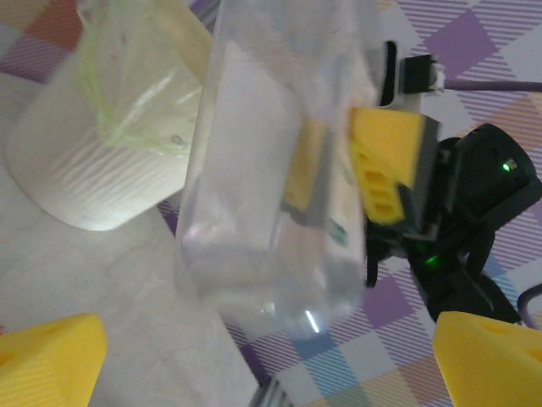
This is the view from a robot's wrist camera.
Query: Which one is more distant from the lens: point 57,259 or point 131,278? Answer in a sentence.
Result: In terms of distance to the camera, between point 57,259 and point 131,278 the larger belongs to point 131,278.
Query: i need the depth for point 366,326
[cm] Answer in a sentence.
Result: The image puts point 366,326 at a depth of 67.5 centimetres.
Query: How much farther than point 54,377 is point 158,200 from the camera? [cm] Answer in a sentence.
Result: Seen from the camera, point 158,200 lies further off than point 54,377 by about 44.3 centimetres.
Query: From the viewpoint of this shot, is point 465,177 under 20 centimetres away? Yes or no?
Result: no
